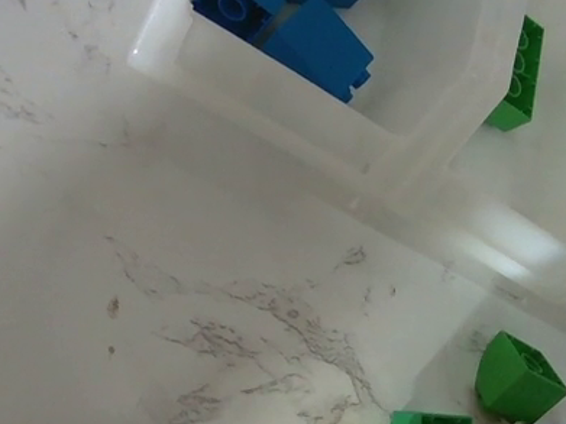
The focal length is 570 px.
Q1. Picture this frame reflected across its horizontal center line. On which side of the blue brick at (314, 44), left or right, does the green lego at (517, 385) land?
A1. right

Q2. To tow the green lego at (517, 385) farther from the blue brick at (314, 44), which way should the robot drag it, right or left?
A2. right

